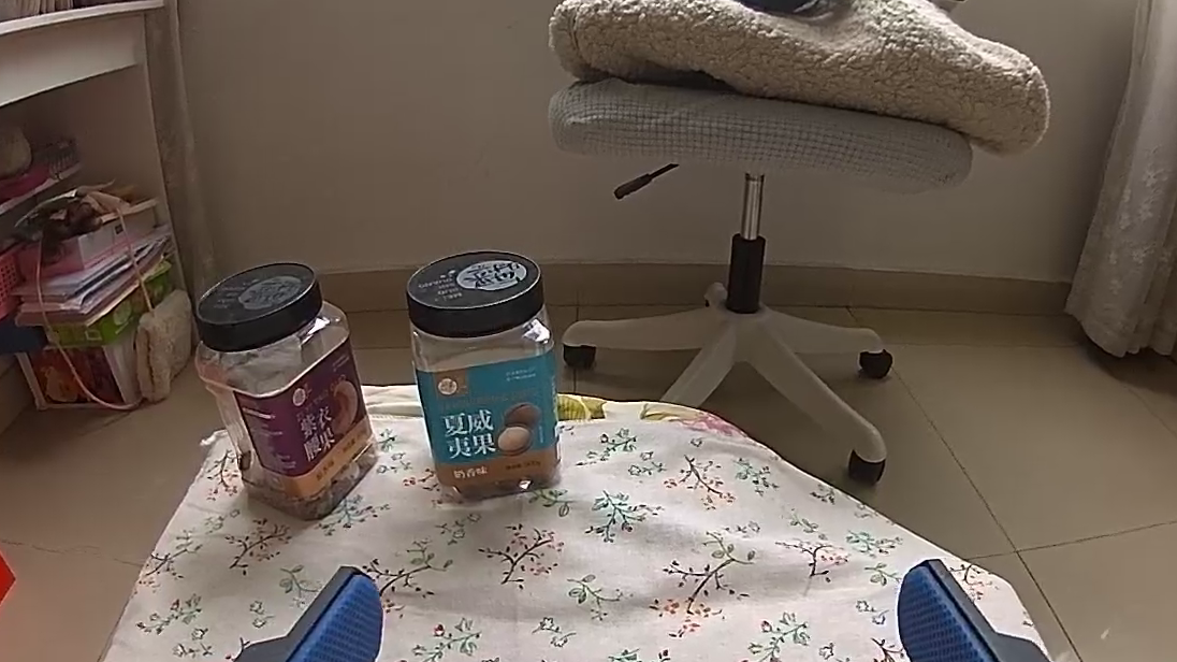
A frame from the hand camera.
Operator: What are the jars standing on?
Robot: A white floral cloth
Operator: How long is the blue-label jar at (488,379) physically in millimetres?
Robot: 175mm
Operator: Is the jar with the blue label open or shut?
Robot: The jar with the blue label is shut.
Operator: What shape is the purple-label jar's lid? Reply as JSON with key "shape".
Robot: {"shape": "round"}
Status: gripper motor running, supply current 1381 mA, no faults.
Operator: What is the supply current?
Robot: 1381 mA
